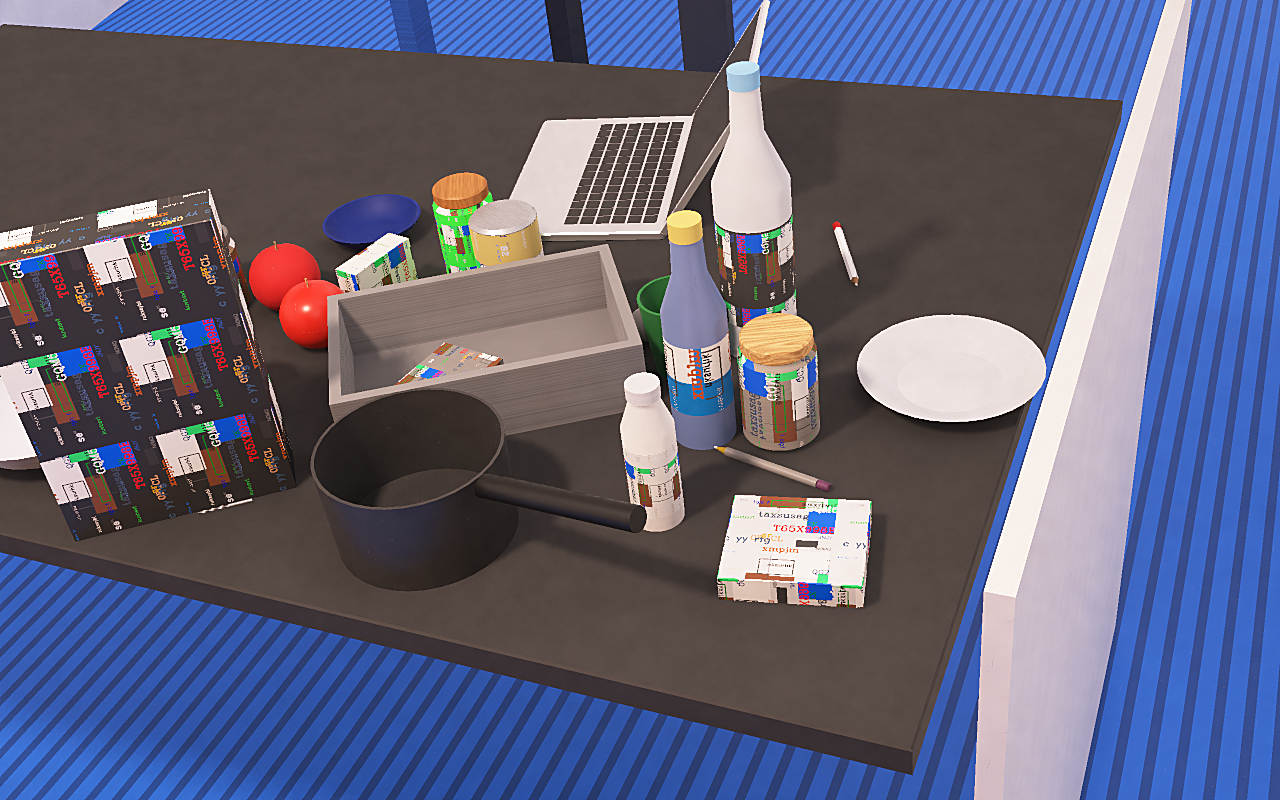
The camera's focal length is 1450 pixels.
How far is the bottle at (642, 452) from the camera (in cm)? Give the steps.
Physical span ≈ 4.5 cm
Edges: (624, 455), (677, 449)
Apparent span = √((677 − 624)² + (455 − 449)²) = 53 px
Distance from the camera = focal length × physical span / apparent span = 1450 × 4.5 / 53 = 123.1 cm
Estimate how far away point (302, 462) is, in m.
1.41
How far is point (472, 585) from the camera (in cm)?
124.6
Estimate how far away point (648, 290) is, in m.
1.45
